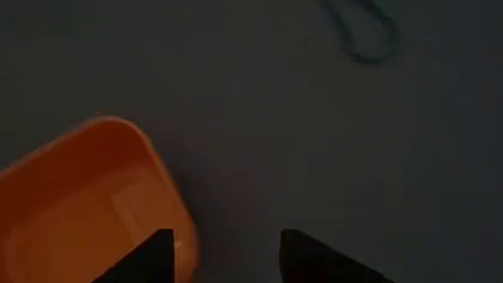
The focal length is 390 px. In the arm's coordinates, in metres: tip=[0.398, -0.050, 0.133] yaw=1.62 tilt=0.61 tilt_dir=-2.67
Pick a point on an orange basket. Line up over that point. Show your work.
Orange basket: at (45, 225)
Going straight down, the gripper lands at: (275, 249)
Offset right in the image ≈ -0.158 m
Offset up in the image ≈ 0.017 m
Image right, in the arm's axes = (cos(yaw), sin(yaw)) = (cos(1.62), sin(1.62)) = (-0.049, 0.999)
Image up, in the arm's axes = (-sin(yaw), cos(yaw)) = (-0.999, -0.049)
Move = offset right × image right + offset up × image up = -0.158 × (-0.049, 0.999) + 0.017 × (-0.999, -0.049) = (-0.009, -0.159) m
Goal = tip + move = (0.398, -0.050) + (-0.009, -0.159) = (0.389, -0.209) m
Length of the move = √((-0.009)² + (-0.159)²) = 0.159 m
Lined up before the move (within 0.02 m)? 0.159 ≥ 0.02, so no
